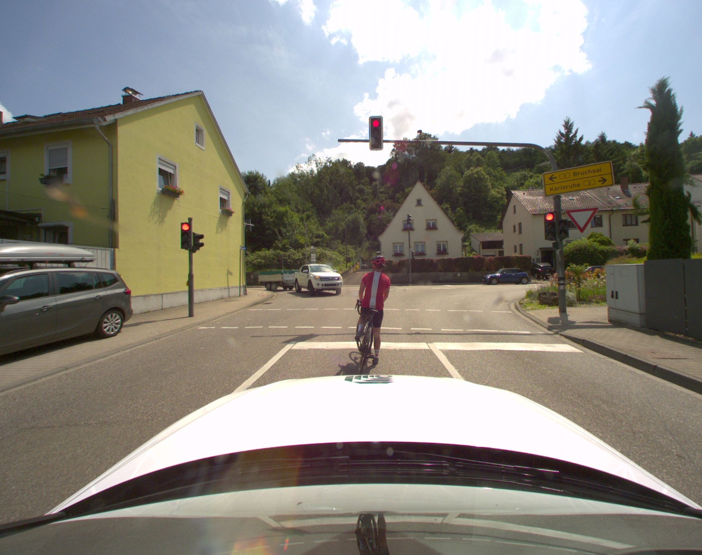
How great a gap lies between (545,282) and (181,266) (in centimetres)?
1581

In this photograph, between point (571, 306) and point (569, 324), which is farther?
point (571, 306)

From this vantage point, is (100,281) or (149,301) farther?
(149,301)

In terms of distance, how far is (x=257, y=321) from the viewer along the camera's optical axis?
8960mm

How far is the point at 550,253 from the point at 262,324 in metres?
35.1

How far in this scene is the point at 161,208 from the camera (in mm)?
11444

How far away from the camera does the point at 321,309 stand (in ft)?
35.7

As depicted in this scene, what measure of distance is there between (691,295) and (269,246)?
41.6 m

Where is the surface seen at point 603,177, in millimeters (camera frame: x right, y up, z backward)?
(7472, 2922, -8156)

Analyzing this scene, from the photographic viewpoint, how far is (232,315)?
10380 mm

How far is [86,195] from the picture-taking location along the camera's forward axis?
32.8ft

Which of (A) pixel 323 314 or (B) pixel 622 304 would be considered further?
(A) pixel 323 314

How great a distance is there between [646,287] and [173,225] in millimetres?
14900

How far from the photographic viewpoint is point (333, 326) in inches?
301

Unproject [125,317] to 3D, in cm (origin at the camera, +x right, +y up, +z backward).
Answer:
(-562, -98, -765)

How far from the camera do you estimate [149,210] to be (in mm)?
10910

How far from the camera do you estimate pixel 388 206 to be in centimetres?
6605

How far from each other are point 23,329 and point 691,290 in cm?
1178

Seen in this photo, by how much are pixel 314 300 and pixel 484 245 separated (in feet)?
155

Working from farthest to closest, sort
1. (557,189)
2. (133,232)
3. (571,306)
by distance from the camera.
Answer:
(133,232) > (571,306) > (557,189)

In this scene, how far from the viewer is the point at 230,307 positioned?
12379mm

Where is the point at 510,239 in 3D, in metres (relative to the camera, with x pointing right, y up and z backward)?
(22.32, 5.19, -39.60)

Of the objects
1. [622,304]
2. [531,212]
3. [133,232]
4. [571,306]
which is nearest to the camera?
[622,304]
